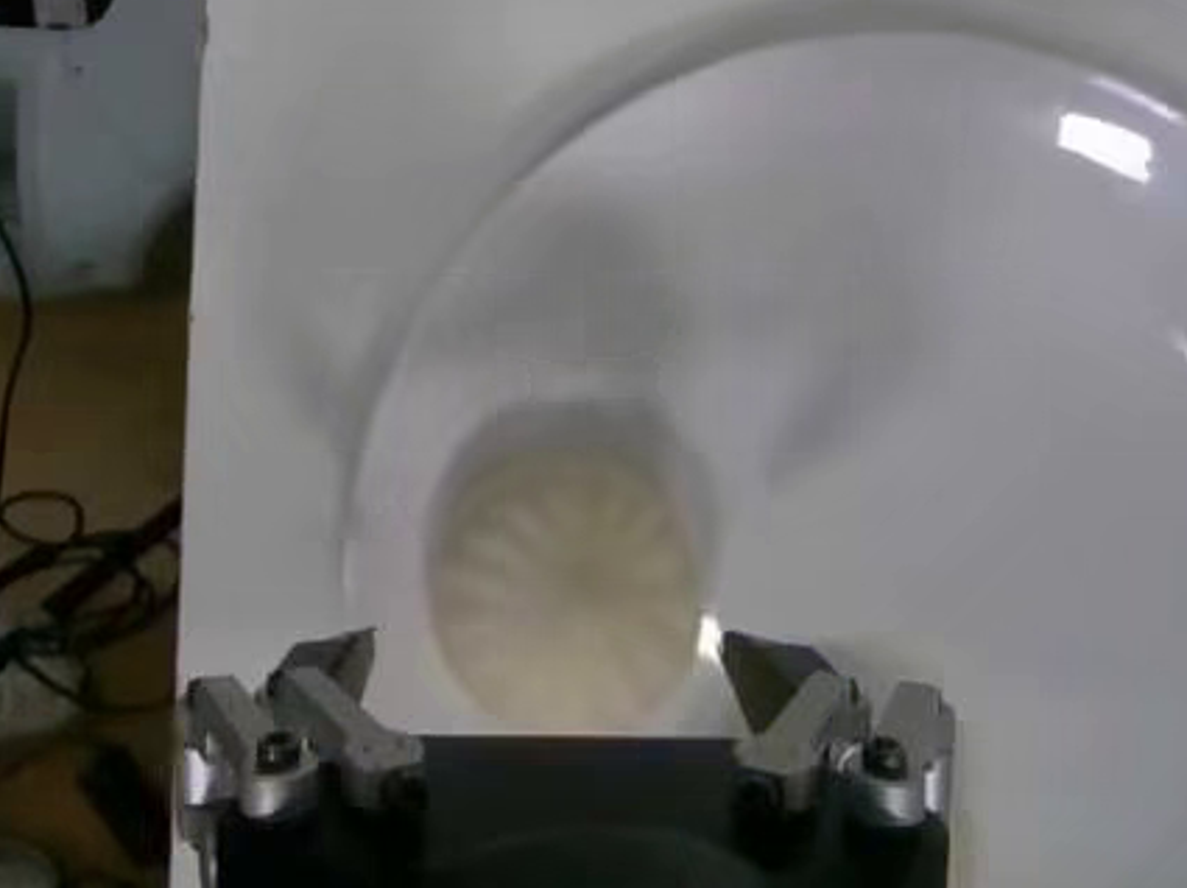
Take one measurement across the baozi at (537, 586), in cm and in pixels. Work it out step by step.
Actual span ≈ 7.4 cm
Opposite edges: (431, 586), (699, 586)
Span in pixels = 699 - 431 = 268 px
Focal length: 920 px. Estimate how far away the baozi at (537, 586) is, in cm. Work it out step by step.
Distance from the camera = focal length * actual span / span in pixels = 920 * 7.4 / 268 = 25.4 cm
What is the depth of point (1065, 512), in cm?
28.5
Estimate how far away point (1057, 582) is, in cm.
28.6
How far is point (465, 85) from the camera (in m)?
0.289
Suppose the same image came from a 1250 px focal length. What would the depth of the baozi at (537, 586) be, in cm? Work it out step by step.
Distance from the camera = focal length * actual span / span in pixels = 1250 * 7.4 / 268 = 34.5 cm
